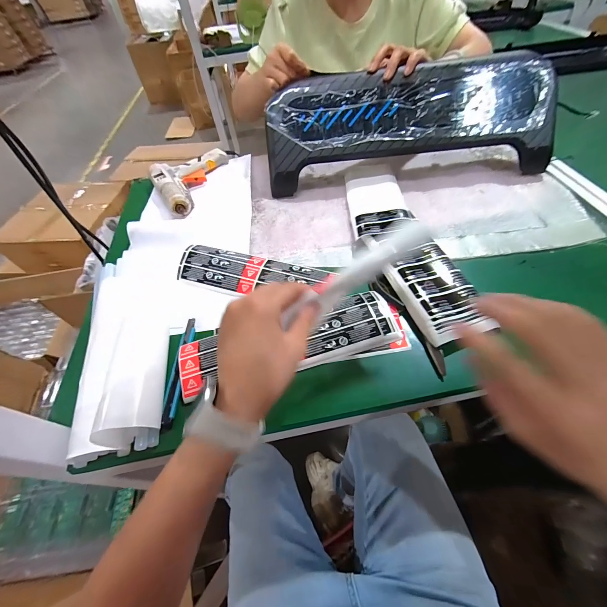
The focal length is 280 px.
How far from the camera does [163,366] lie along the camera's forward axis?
1.145 feet

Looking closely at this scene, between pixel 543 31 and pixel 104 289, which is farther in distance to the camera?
pixel 543 31

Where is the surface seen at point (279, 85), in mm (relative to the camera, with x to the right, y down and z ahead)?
(-42, -379, 490)

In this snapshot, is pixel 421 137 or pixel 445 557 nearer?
pixel 445 557

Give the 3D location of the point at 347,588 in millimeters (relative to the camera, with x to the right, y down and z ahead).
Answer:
(57, 371, 367)

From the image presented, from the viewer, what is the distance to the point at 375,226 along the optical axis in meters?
0.435

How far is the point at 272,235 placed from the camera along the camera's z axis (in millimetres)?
463

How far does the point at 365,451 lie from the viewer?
1.657 ft

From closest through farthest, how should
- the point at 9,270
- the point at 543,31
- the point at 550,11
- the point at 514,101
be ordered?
the point at 514,101 < the point at 543,31 < the point at 550,11 < the point at 9,270

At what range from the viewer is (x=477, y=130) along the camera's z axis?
0.471 metres

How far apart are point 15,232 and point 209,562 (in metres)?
1.912

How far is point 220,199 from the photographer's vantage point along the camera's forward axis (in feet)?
1.804

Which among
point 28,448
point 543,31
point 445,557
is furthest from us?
point 543,31

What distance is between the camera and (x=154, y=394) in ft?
1.060

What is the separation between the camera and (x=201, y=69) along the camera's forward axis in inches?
55.53

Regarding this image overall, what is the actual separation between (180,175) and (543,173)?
69.3 cm

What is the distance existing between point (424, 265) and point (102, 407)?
41.8 cm

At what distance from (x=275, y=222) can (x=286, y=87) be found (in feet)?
0.762

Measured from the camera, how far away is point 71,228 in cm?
182.2

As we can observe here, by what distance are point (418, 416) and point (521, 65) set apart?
97.5 centimetres

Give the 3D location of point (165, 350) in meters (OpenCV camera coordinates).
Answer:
(-0.177, 0.061, 0.364)

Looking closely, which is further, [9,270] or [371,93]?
[9,270]

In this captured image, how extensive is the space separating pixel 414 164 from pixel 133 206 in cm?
59.1
